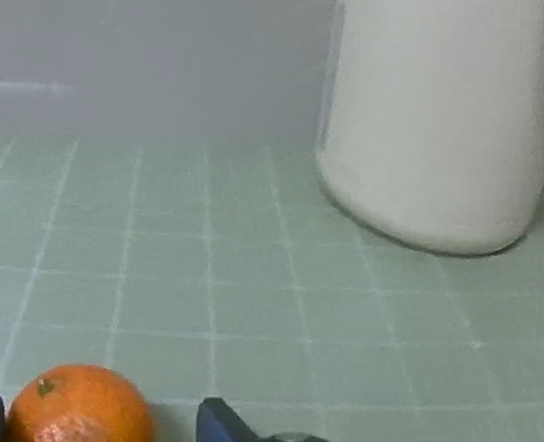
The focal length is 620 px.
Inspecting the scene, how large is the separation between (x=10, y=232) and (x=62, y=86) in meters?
0.148

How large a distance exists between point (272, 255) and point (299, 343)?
0.058 metres

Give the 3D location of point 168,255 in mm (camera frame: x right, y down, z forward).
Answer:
(-45, 15, 269)

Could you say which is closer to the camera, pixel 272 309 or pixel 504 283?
pixel 272 309

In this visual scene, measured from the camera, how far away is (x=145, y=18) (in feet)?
1.194

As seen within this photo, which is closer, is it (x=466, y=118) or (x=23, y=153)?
(x=466, y=118)

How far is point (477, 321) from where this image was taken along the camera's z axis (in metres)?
0.260

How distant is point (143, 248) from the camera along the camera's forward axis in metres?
0.270

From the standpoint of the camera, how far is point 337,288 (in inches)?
10.49

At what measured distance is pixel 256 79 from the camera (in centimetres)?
39.0

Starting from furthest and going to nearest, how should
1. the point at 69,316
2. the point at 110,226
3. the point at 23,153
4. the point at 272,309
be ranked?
the point at 23,153 → the point at 110,226 → the point at 272,309 → the point at 69,316

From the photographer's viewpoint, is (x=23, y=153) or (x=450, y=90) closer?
(x=450, y=90)

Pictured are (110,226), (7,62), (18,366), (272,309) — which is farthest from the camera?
(7,62)

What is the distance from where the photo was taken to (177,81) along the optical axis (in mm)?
386

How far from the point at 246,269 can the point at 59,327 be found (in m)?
0.085

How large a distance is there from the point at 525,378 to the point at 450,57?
0.437 feet

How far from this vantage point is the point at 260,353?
8.85 inches

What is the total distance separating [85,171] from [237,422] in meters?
0.234

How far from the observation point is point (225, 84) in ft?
1.278

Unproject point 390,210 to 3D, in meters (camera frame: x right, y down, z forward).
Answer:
(0.057, -0.005, 0.296)

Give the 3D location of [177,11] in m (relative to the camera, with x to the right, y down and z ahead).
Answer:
(-0.053, -0.128, 0.364)

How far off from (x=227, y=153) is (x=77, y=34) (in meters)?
0.120

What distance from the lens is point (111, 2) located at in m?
0.357
